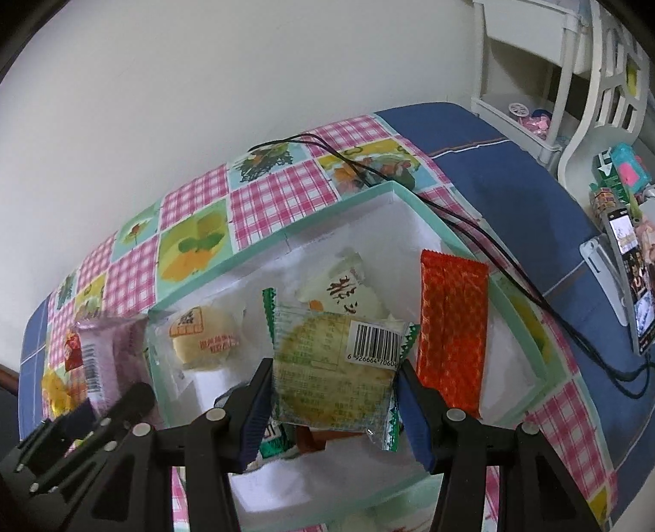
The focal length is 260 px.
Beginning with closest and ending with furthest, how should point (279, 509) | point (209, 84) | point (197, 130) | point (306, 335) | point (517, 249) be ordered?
point (306, 335), point (279, 509), point (517, 249), point (209, 84), point (197, 130)

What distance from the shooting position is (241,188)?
0.344m

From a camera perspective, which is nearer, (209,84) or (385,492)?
(385,492)

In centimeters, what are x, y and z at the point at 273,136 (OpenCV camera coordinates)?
(-9.1, -22.0, 40.0)

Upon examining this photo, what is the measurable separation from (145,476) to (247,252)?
0.222 meters

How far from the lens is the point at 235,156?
40.2 cm

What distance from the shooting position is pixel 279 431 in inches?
5.99

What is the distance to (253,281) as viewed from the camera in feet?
0.843

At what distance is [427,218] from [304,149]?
0.725 feet

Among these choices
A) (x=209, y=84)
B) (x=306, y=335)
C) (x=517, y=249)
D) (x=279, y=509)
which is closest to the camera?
(x=306, y=335)

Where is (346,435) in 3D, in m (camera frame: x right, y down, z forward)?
(0.013, 0.112, 0.149)

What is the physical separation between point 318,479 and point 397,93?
55.8 cm

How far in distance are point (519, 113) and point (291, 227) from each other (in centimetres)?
58.7

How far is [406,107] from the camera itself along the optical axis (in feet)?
1.349

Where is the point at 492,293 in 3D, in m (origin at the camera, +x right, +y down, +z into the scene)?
(0.132, 0.019, 0.182)

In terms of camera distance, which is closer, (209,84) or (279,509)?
(279,509)

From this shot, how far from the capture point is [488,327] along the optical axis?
0.610 feet

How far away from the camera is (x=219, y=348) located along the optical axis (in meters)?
0.183

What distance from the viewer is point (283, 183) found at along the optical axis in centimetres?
32.8

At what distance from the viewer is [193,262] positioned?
0.950 ft

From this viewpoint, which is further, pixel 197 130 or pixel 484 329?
pixel 197 130

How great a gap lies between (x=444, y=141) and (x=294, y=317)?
0.362 meters

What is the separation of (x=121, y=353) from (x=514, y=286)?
12.53 inches
